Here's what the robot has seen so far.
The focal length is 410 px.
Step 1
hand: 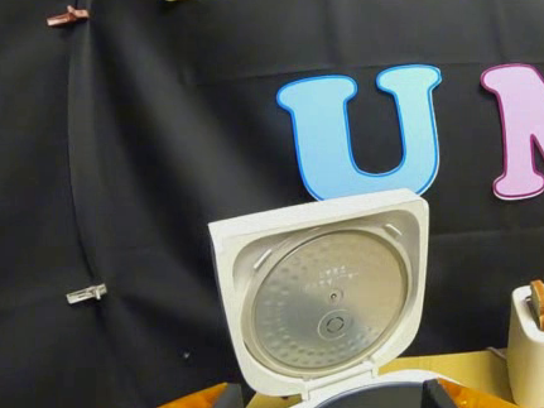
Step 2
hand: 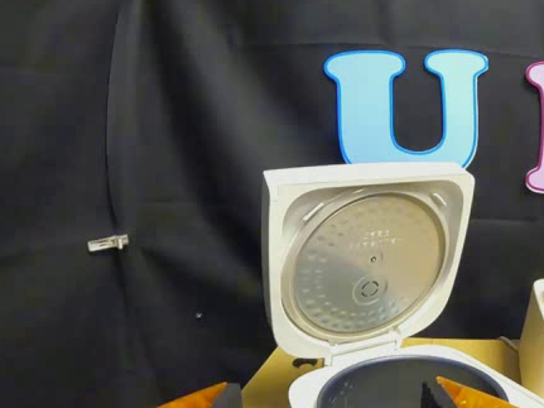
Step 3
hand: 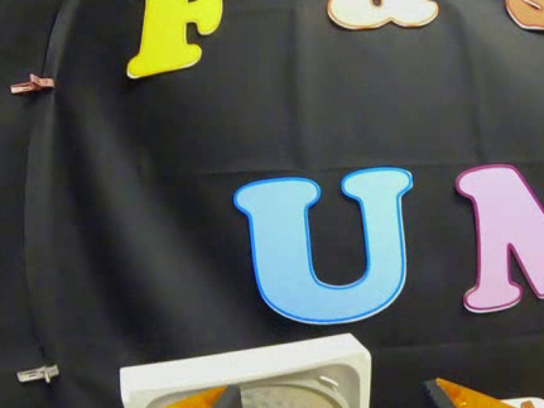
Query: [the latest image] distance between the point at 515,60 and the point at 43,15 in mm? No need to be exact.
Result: Measured point to point, the point at 515,60 and the point at 43,15 are 1159 millimeters apart.
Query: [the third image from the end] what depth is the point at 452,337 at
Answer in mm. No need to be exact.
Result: The depth of the point at 452,337 is 745 millimeters.
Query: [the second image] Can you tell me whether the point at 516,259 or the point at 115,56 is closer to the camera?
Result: Between the point at 516,259 and the point at 115,56, the one more in the foreground is the point at 516,259.
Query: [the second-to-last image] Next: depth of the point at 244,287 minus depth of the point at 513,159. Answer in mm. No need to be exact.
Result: Subtracting the depth of the point at 513,159 from that of the point at 244,287 gives 193 millimeters.
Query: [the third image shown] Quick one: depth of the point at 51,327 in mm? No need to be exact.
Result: The point at 51,327 is at a depth of 775 millimeters.
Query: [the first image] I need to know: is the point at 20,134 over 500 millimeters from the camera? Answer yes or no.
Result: Yes.
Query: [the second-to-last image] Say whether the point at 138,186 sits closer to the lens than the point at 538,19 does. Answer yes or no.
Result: No.
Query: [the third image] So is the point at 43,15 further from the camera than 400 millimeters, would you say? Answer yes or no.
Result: Yes.
